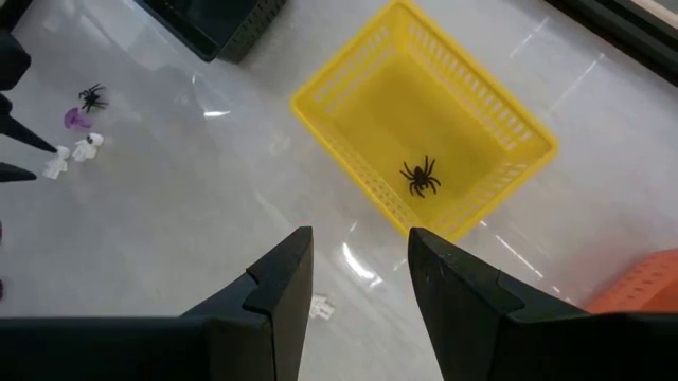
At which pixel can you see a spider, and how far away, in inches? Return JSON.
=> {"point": [421, 176], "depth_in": 11.2}
